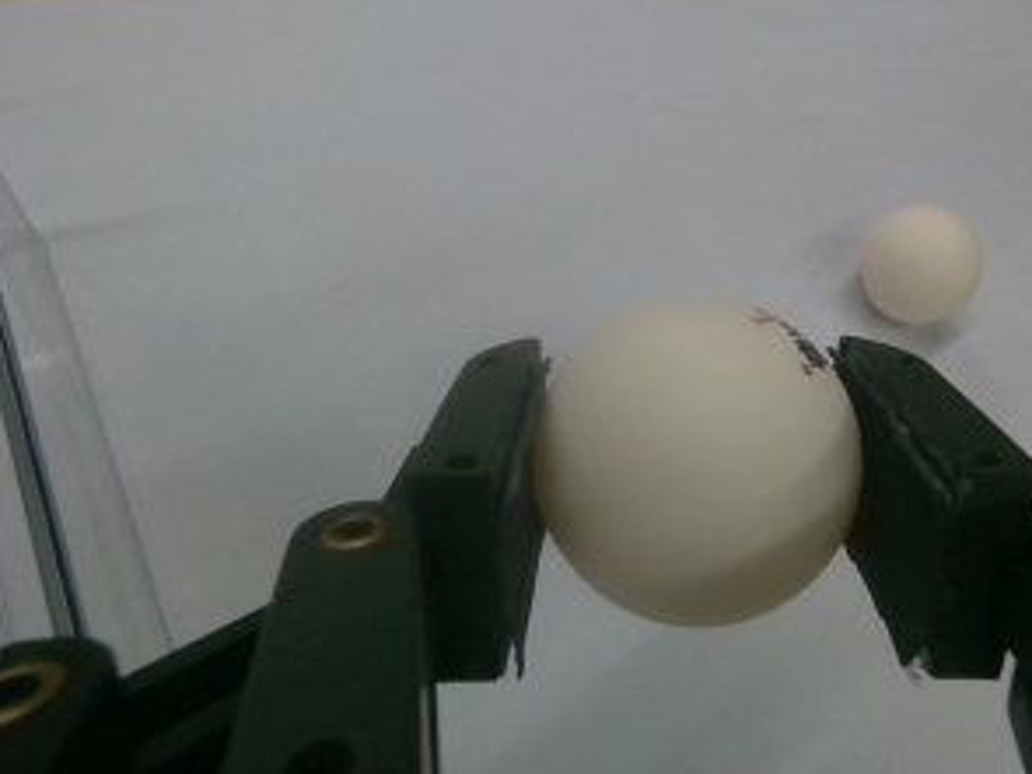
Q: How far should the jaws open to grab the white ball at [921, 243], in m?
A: Approx. 0.04 metres.
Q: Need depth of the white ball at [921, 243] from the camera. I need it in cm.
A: Approx. 24 centimetres.
